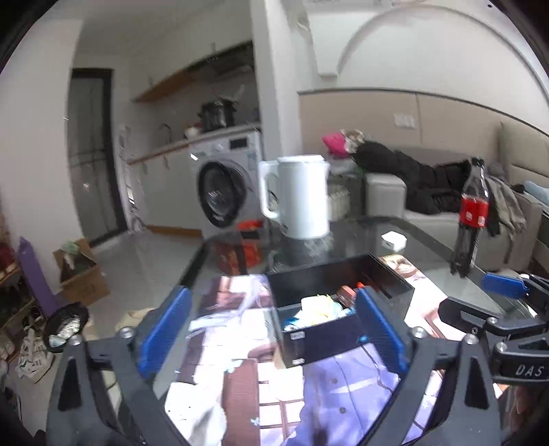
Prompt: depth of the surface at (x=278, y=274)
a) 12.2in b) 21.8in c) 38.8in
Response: a

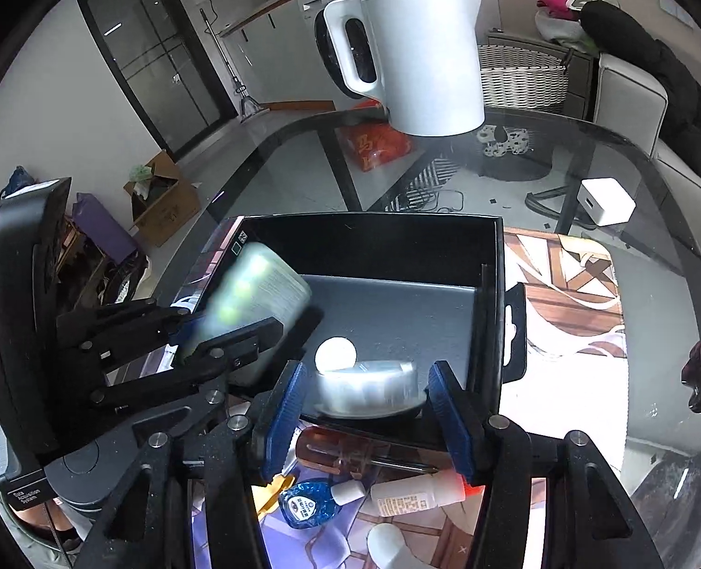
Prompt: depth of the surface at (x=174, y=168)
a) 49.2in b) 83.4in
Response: a

